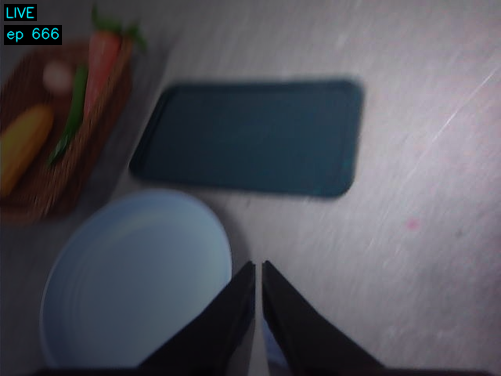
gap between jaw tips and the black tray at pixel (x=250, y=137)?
Close to 12.0 inches.
